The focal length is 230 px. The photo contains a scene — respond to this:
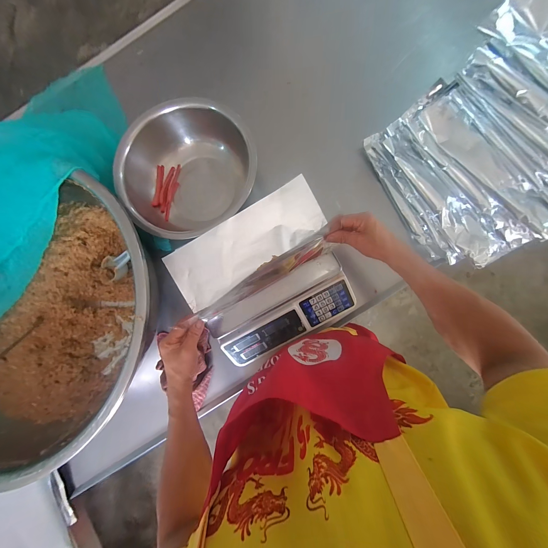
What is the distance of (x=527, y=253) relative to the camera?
50.79 inches

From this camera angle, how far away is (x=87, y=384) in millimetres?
602

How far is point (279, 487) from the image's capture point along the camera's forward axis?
206 mm

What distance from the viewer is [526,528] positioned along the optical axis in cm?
12.6

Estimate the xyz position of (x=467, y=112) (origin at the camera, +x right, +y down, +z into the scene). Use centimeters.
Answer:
(39.3, -32.9, 47.0)

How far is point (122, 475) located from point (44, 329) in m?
1.348

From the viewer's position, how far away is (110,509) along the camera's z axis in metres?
1.311

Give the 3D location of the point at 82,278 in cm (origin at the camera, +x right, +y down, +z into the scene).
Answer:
(-50.5, 1.3, 60.8)

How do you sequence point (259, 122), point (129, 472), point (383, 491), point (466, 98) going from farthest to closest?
point (129, 472)
point (259, 122)
point (466, 98)
point (383, 491)

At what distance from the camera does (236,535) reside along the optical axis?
0.182m

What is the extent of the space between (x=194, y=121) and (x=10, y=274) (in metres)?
0.581

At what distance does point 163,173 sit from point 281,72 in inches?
19.49

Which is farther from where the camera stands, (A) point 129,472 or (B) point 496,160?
(A) point 129,472

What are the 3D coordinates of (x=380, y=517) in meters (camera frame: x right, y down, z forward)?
(0.067, 0.154, 0.146)

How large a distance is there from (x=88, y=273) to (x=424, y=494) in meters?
0.765

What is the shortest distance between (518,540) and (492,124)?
0.623 metres

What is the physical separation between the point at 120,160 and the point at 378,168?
636 mm

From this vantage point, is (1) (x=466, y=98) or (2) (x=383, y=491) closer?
(2) (x=383, y=491)

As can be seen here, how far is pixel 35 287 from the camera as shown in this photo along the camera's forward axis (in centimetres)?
57.8

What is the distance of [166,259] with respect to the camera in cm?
51.2

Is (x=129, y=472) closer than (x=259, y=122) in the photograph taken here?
No

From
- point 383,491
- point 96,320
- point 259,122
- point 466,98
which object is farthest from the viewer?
point 259,122

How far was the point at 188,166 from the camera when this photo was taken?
26.32 inches
